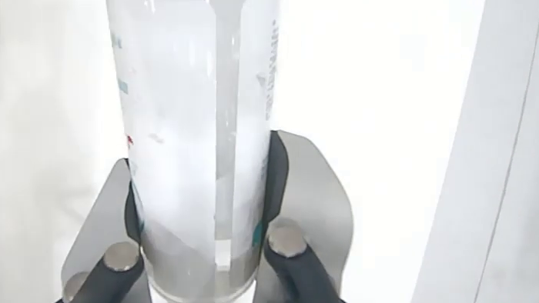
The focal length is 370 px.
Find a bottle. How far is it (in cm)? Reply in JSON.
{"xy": [196, 102], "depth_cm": 7.9}
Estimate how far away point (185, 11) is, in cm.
6.8
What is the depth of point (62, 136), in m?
0.310
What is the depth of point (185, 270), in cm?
9.9
